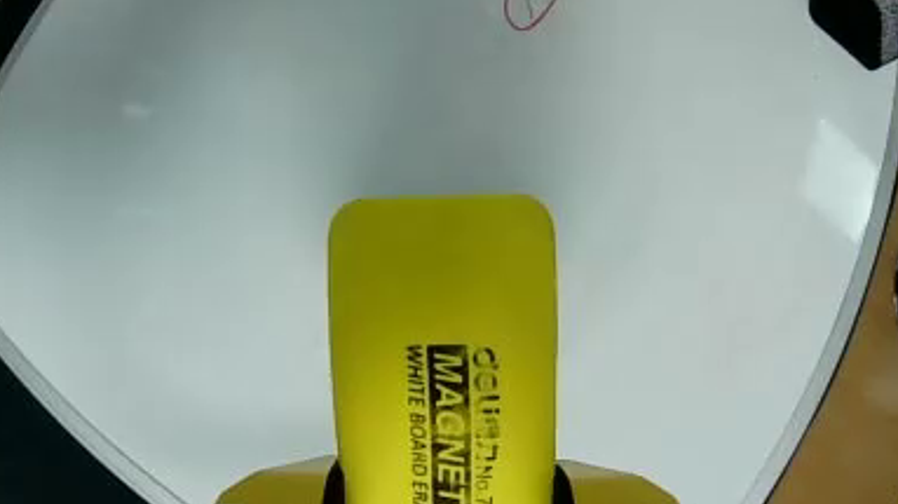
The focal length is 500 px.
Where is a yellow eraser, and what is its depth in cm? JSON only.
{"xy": [439, 282], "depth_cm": 9.6}
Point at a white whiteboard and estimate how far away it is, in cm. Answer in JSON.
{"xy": [320, 17], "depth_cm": 23.7}
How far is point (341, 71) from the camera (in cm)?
23.5
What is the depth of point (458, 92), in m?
0.24
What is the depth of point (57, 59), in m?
0.23
